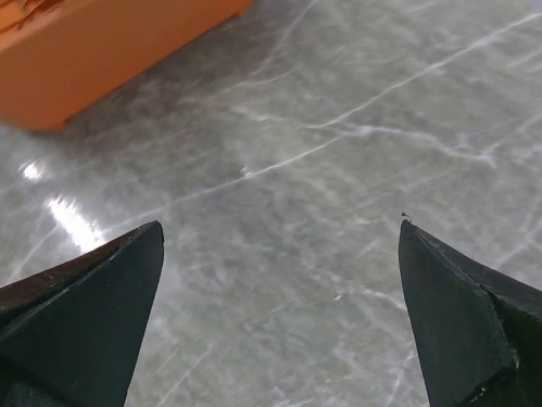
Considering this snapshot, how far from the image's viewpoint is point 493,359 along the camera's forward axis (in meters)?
0.078

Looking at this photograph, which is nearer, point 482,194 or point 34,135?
point 482,194

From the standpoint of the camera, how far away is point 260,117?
48.2 cm

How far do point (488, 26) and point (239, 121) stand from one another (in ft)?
1.065

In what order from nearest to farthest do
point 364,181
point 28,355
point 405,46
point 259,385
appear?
point 28,355 → point 259,385 → point 364,181 → point 405,46

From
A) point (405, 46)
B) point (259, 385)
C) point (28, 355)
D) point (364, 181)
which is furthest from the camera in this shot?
point (405, 46)

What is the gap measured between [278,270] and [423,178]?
0.187 m

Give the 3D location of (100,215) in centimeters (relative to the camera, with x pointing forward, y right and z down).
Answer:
(46.8, -18.2, 1.2)

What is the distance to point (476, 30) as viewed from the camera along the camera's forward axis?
0.493 metres

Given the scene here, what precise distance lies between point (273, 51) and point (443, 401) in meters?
0.457

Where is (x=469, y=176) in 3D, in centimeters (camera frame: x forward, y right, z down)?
(45.9, 22.0, -3.0)

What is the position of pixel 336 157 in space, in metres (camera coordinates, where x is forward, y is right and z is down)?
(0.469, 0.073, -0.051)

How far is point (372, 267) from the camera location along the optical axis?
0.445 metres

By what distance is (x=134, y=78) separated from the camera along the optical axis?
1.634 feet

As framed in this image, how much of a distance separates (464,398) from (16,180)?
50.8 cm

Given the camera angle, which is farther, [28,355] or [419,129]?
[419,129]

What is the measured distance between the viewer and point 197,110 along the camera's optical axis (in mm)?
487

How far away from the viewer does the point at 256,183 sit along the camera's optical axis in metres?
0.468

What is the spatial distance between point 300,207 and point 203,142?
5.14 inches

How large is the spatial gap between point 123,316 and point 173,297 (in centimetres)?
34.1

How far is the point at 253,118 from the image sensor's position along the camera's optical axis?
1.582ft

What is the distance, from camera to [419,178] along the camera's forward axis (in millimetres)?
461

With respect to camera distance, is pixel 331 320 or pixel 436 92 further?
pixel 436 92
